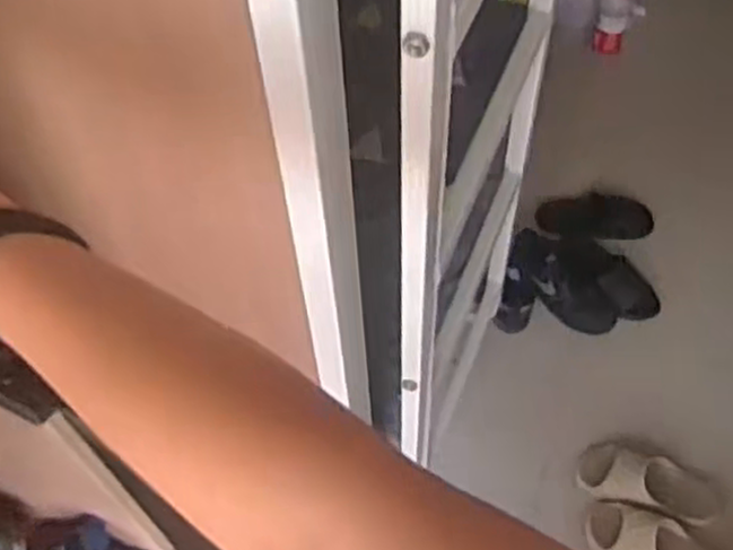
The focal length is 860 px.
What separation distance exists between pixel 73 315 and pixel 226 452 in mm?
89

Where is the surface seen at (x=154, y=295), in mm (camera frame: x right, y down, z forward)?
(-83, 8, 351)

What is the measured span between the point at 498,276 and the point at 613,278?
2.451ft

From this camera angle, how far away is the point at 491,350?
1983 mm

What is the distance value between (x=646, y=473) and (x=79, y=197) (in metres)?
1.284

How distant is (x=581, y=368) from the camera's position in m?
2.003

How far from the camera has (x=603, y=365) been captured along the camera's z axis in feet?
6.549

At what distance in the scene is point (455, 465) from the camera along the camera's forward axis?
6.433 feet

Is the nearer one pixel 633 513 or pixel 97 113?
pixel 97 113

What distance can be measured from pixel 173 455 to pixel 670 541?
1.474 metres

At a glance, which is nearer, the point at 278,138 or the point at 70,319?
the point at 70,319

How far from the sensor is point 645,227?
2.019 meters

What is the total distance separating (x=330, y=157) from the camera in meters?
0.616

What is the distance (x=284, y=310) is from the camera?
0.804m

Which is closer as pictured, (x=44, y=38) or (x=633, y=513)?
(x=44, y=38)

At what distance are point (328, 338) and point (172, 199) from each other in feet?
0.623

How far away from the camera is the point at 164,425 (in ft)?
1.111

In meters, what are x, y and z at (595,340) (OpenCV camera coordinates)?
(0.544, 0.156, 1.999)

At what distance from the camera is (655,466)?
166.2 cm

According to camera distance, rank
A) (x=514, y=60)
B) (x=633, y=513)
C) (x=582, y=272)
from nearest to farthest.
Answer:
1. (x=514, y=60)
2. (x=633, y=513)
3. (x=582, y=272)

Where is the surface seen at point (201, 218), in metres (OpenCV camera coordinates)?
(-0.133, -0.045, 0.722)

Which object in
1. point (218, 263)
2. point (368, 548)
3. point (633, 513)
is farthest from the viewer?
point (633, 513)

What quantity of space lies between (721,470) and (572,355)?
69.5cm
